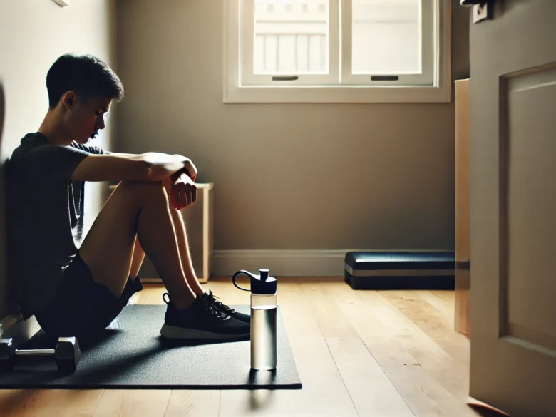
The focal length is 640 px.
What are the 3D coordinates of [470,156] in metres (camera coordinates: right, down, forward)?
(0.46, -0.12, 1.52)

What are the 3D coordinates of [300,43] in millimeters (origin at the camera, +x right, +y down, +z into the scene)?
(127, -932, 3630)

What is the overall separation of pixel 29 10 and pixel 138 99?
1.42 m

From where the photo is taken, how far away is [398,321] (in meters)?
2.43

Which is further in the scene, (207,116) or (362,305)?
(207,116)

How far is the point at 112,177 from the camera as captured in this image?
1.80 meters

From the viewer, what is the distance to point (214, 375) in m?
1.68

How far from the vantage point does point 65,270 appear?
6.13 ft

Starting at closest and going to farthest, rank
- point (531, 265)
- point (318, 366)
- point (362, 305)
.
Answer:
point (531, 265) → point (318, 366) → point (362, 305)

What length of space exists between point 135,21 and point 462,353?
8.33 ft

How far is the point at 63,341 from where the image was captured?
1.69m

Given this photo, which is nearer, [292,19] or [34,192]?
[34,192]

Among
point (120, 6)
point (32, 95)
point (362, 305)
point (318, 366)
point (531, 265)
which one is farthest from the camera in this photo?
point (120, 6)

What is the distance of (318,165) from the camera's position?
11.8 ft

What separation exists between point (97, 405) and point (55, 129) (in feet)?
2.87

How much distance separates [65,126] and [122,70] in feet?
5.56

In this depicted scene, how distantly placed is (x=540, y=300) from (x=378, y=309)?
1357 mm

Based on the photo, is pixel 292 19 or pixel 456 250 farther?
pixel 292 19

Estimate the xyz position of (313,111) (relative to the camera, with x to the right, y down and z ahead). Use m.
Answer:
(0.20, -0.54, 3.58)

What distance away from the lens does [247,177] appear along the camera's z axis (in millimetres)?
3583

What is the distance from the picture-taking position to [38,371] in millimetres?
1719

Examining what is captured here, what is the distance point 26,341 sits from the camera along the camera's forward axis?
2.04 meters

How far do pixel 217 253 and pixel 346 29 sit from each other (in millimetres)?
1439
